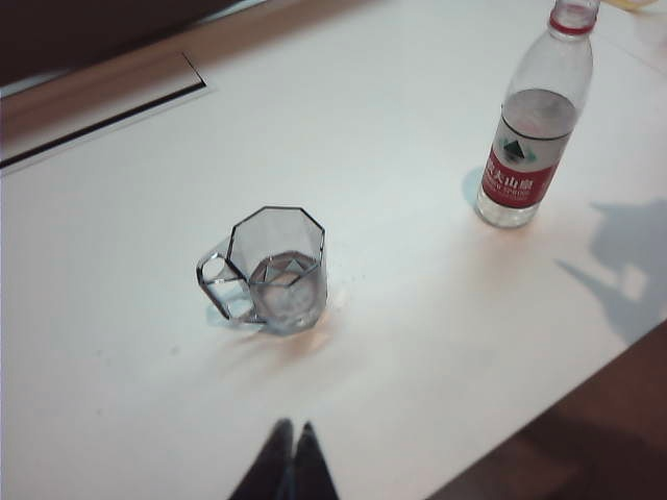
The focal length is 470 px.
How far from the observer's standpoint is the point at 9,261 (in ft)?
1.685

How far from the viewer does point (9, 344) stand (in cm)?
45.9

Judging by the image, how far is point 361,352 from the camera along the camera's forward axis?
0.437 meters

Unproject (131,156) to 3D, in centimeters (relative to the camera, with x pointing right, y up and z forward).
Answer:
(-26.3, 11.8, 59.3)

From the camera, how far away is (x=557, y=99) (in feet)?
1.228

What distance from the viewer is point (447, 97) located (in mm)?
627

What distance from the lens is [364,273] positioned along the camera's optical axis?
1.587ft

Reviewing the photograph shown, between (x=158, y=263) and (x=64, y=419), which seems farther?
(x=158, y=263)

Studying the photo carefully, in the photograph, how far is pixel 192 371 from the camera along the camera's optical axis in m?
0.435

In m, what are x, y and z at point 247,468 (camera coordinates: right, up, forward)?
(-0.077, -0.177, 0.387)

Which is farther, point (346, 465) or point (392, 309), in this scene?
point (392, 309)

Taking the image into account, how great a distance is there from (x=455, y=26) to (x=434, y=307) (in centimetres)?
47.4

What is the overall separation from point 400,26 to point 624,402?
58.5cm

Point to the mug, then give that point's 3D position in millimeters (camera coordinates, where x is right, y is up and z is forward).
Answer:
[273,270], at (-68, -19, 465)

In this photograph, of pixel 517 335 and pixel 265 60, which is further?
pixel 265 60

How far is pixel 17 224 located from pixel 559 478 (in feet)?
1.995

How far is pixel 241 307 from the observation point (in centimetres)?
45.0

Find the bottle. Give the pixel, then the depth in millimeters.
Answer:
(534, 119), 391 millimeters

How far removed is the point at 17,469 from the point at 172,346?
0.155 meters
